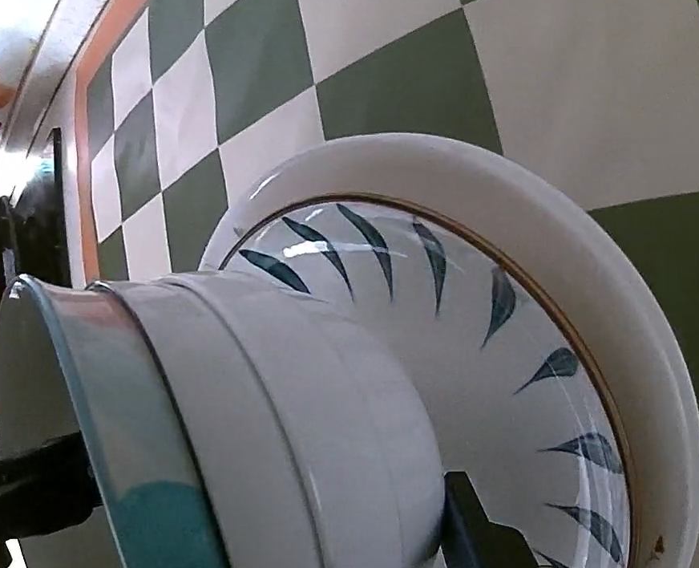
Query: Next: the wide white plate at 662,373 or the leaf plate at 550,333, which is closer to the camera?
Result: The wide white plate.
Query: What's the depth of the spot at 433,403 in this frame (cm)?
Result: 14.6 cm.
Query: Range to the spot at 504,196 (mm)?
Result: 103 mm.
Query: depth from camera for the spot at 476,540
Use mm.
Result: 86 mm.
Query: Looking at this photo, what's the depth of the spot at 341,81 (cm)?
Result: 19.0 cm.
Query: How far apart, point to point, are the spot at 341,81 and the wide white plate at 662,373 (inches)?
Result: 6.3 in.
